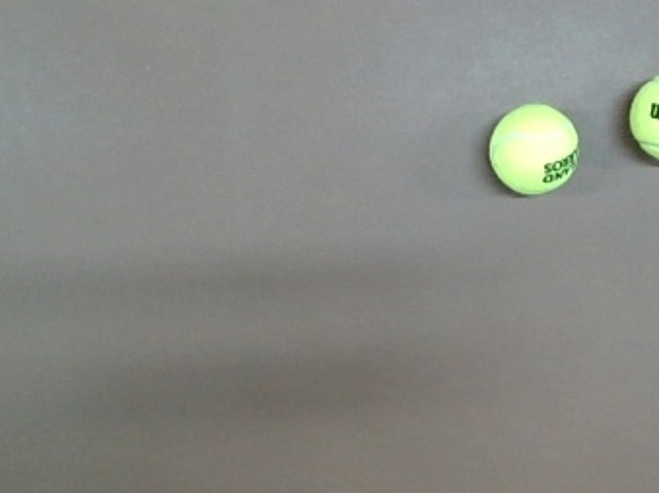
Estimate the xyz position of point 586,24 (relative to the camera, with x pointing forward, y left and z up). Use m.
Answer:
(0.568, -0.201, 0.176)

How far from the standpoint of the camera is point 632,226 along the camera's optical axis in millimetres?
583

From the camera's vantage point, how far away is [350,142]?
0.606 metres

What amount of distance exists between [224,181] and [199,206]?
0.096 ft

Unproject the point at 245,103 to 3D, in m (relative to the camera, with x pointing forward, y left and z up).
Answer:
(0.613, 0.065, 0.114)

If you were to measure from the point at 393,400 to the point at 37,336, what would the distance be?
0.982 ft

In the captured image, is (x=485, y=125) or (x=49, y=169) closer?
(x=485, y=125)

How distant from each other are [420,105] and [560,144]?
4.78 inches

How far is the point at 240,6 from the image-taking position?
60.4 centimetres

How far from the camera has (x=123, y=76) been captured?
62.4cm

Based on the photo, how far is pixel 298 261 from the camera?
2.045 ft

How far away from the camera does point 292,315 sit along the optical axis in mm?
630

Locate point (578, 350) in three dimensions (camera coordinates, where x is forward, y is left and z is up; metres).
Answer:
(0.601, -0.205, -0.086)

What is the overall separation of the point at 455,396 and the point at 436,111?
0.235 m

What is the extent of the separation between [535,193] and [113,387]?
38.3 cm

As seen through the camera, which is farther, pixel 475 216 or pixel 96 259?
pixel 96 259

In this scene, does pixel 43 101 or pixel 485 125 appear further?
pixel 43 101

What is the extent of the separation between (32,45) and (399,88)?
29.2cm

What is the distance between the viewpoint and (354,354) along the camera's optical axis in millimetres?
627

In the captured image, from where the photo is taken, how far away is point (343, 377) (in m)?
0.630

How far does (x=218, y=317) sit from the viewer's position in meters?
0.638
